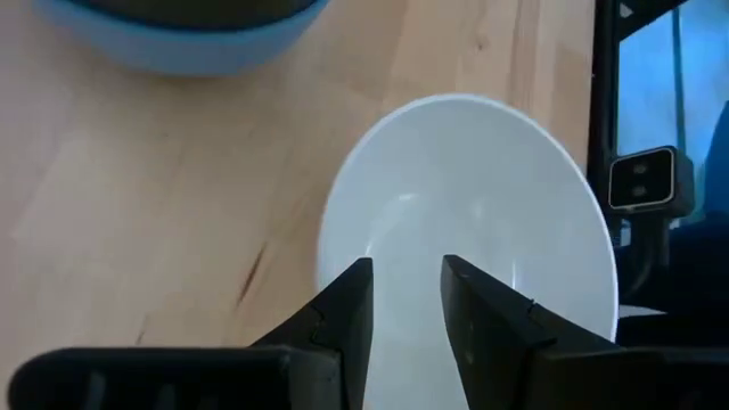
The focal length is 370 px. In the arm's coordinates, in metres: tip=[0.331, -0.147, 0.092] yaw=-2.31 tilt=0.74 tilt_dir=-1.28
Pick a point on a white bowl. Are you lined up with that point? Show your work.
White bowl: pixel (478, 195)
Spot straight below the gripper: (307, 289)
Error right in the picture ≈ 0.087 m
Error up in the picture ≈ 0.053 m
Picture right, in the arm's axes = (cos(yaw), sin(yaw)) = (cos(-2.31), sin(-2.31)) = (-0.674, -0.739)
Picture up, in the arm's axes = (-sin(yaw), cos(yaw)) = (0.739, -0.674)
Move = error right × picture right + error up × picture up = 0.087 × (-0.674, -0.739) + 0.053 × (0.739, -0.674) = (-0.019, -0.100) m
Target = tip + move = (0.331, -0.147) + (-0.019, -0.100) = (0.312, -0.247) m
Length of the move = √((-0.019)² + (-0.100)²) = 0.102 m
Lined up (within 0.02 m)? 0.102 ≥ 0.02, so no
